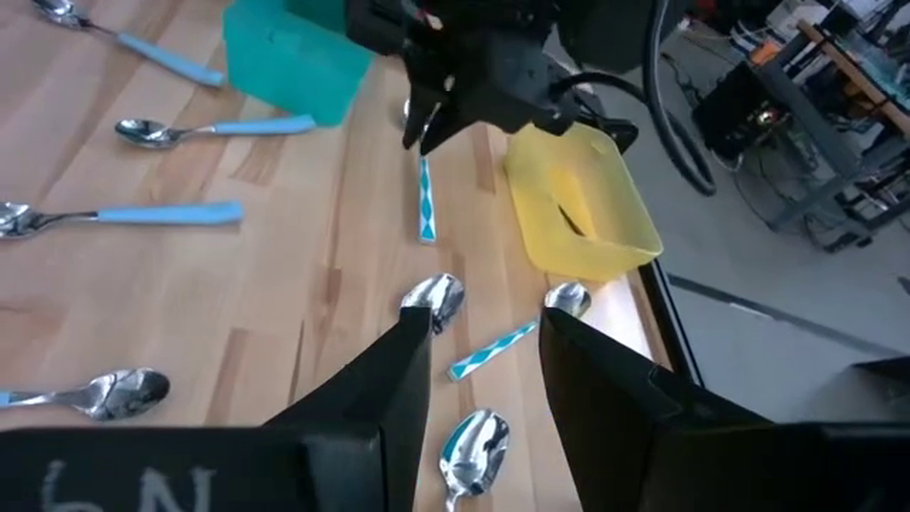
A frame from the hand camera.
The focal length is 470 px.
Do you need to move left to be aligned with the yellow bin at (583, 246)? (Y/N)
N.

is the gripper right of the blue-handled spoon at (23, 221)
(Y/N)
Y.

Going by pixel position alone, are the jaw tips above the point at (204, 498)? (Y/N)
Y.

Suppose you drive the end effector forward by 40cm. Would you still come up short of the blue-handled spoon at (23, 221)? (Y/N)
N.

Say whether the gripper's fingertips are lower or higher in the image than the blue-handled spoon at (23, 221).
Lower.

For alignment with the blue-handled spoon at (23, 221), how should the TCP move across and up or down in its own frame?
Left: 27.2cm, down: 2.4cm.

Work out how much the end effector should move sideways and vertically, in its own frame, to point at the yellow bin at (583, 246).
Right: 10.9cm, down: 8.8cm.

